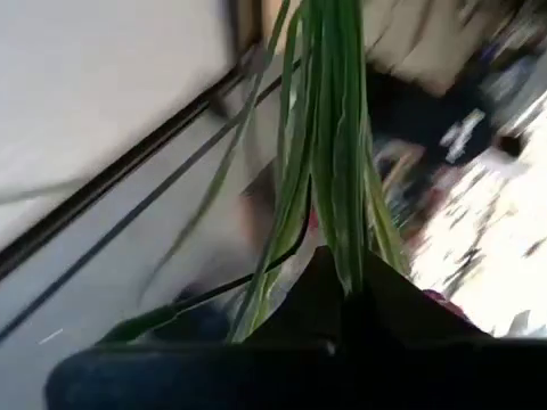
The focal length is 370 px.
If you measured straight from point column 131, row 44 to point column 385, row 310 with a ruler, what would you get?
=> 45.0 cm
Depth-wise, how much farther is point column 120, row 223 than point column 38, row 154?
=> 16.0 cm
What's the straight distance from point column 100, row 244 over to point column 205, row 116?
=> 24.7 cm
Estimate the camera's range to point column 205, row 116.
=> 59.2 cm
